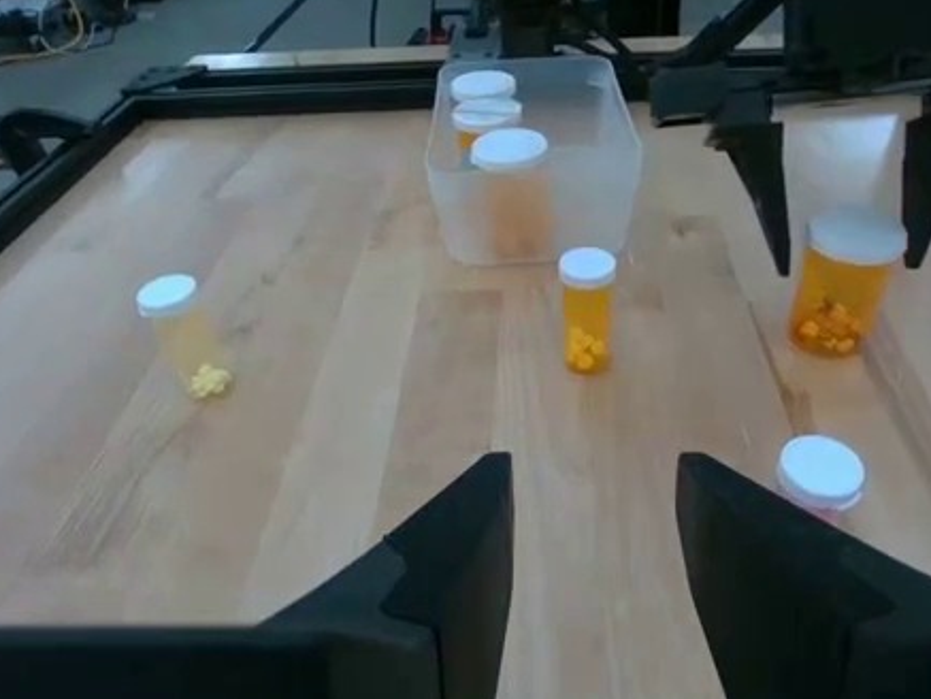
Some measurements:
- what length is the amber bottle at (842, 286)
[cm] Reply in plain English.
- The longest side of the amber bottle at (842, 286) is approximately 7.3 centimetres.
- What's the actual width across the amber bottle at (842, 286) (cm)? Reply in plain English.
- The breadth of the amber bottle at (842, 286) is about 3.9 centimetres.
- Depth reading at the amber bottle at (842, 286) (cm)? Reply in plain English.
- The amber bottle at (842, 286) sits 32.8 centimetres from the camera.
